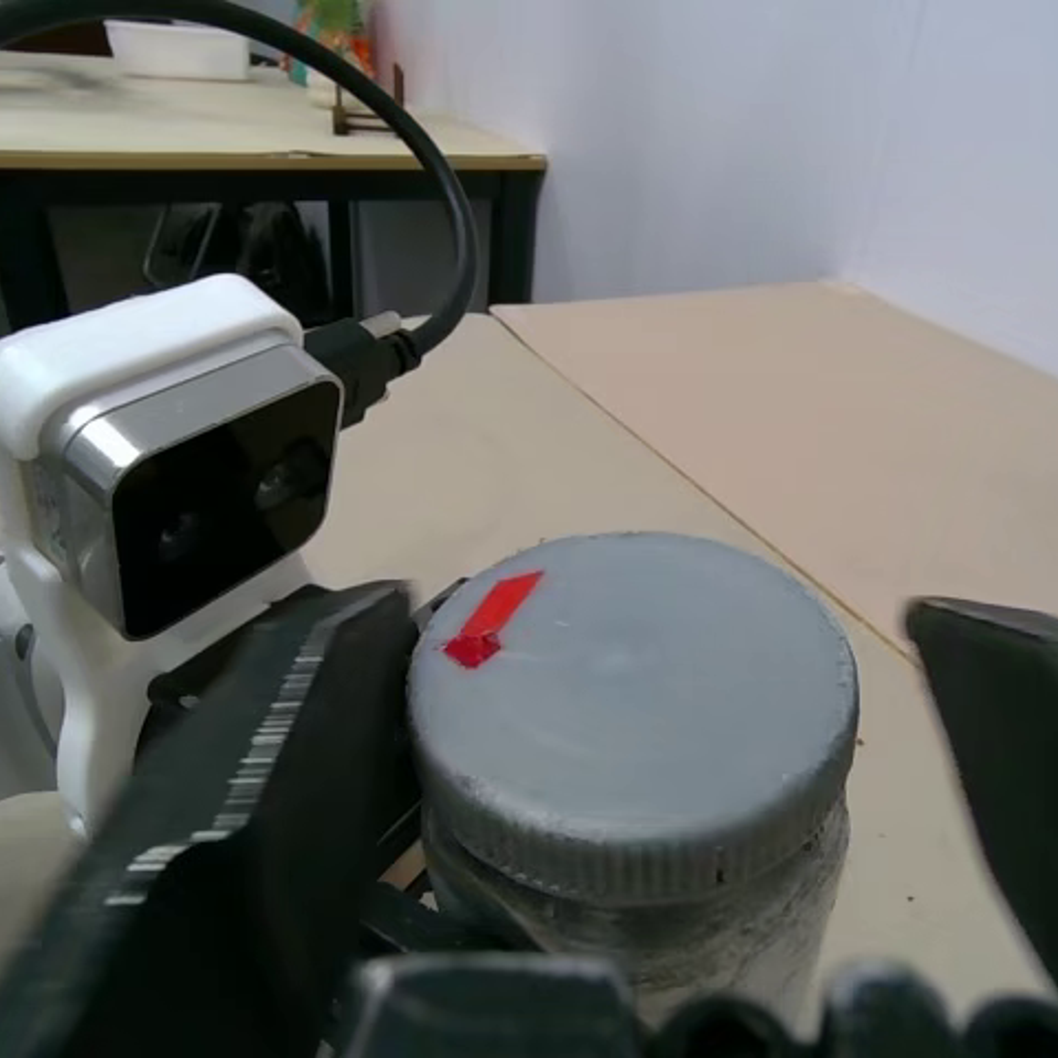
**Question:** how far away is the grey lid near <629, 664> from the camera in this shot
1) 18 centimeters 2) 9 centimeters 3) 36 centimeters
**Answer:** 2) 9 centimeters

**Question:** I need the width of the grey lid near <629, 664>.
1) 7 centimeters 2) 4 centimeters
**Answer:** 2) 4 centimeters

